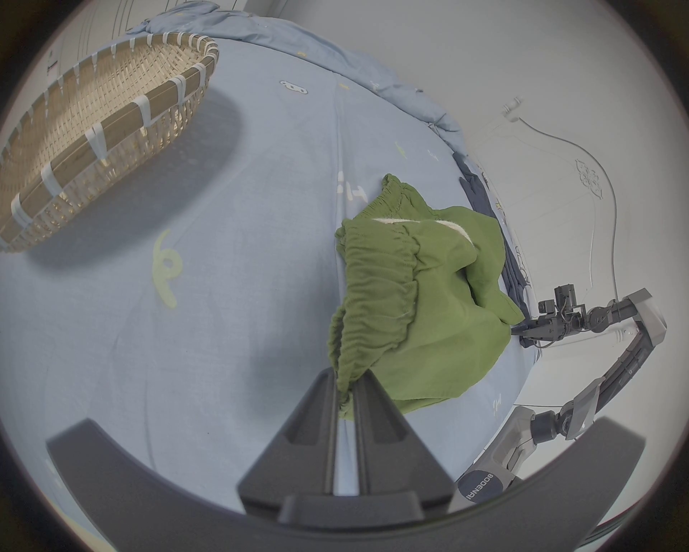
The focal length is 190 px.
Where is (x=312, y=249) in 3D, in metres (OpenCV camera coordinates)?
(-0.028, -0.022, 0.153)

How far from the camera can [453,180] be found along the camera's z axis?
18.49 inches

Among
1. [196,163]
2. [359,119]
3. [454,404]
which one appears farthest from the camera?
[359,119]

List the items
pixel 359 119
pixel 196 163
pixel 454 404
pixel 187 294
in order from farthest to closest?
pixel 359 119
pixel 454 404
pixel 196 163
pixel 187 294

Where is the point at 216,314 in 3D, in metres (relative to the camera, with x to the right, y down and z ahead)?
(-0.082, 0.024, 0.102)

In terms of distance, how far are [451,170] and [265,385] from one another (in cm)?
70.8

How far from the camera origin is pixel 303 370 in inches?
4.73

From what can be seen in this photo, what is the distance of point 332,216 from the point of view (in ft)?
0.576

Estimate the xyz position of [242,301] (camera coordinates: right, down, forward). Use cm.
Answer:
(-6.8, 1.7, 11.4)

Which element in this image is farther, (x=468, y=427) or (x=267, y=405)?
(x=468, y=427)

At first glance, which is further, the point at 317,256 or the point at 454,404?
the point at 454,404

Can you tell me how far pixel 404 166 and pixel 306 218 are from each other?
25.6cm

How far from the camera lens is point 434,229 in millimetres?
115

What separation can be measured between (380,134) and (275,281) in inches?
13.91

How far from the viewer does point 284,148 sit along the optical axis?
17.1 centimetres

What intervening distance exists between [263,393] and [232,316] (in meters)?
0.054

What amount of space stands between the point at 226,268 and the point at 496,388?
1.546 feet

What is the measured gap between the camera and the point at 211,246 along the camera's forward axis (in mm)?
112

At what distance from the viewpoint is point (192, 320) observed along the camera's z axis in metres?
0.093

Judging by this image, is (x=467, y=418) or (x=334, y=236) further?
(x=467, y=418)

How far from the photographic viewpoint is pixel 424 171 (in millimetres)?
357

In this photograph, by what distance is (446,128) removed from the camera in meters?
0.640

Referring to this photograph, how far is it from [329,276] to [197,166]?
151 mm
